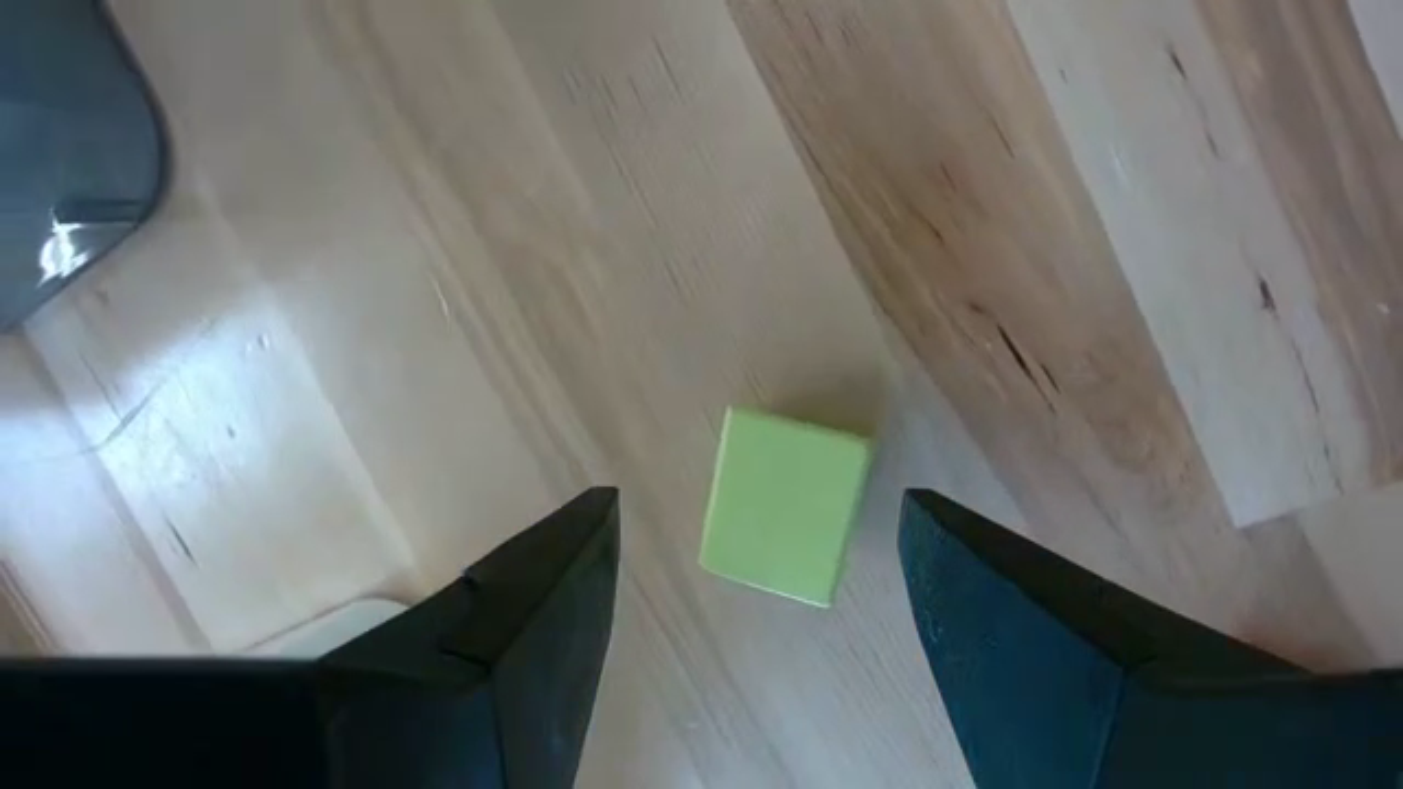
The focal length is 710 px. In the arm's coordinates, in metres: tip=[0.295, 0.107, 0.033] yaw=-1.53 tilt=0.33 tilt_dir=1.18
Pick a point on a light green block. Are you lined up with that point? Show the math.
Light green block: at (783, 505)
Spot straight below the gripper: (805, 467)
Offset right in the picture ≈ -0.004 m
Offset up in the picture ≈ -0.009 m
Picture right, in the arm's axes = (cos(yaw), sin(yaw)) = (cos(-1.53), sin(-1.53)) = (0.041, -0.999)
Picture up, in the arm's axes = (-sin(yaw), cos(yaw)) = (0.999, 0.041)
Move = offset right * picture right + offset up * picture up = -0.004 * (0.041, -0.999) + (-0.009) * (0.999, 0.041) = (-0.009, 0.004) m
Goal = tip + move = (0.295, 0.107) + (-0.009, 0.004) = (0.286, 0.111) m
Distance to move = sqrt((-0.009)^2 + 0.004^2) = 0.010 m
Lined up (within 0.02 m)? 0.010 < 0.02, so yes
